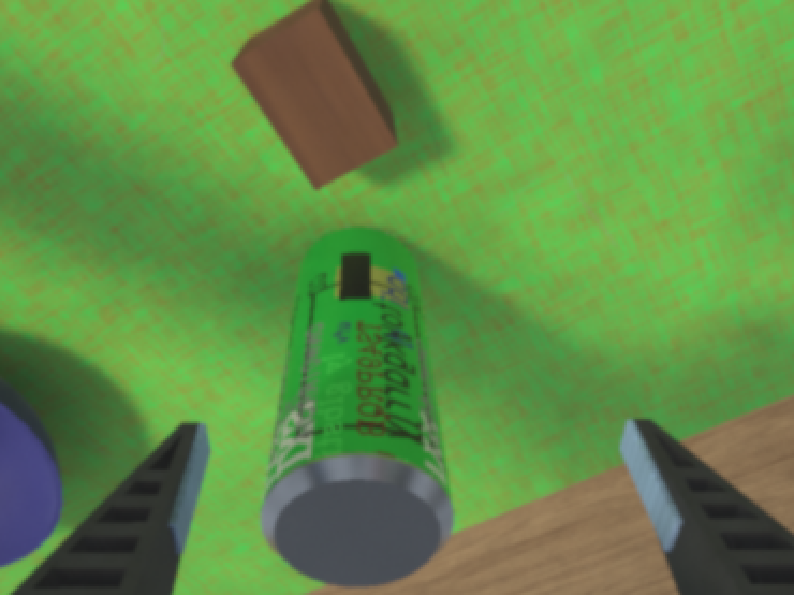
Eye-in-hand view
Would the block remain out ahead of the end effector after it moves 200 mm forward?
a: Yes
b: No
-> b
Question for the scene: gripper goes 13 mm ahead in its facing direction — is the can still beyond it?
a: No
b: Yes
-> b
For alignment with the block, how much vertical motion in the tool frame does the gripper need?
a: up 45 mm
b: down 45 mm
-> a
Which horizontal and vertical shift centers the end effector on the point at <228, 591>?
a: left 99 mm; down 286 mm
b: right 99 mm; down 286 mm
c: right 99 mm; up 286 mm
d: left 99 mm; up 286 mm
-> a
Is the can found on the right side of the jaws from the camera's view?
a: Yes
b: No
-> b
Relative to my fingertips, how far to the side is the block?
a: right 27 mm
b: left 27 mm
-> b
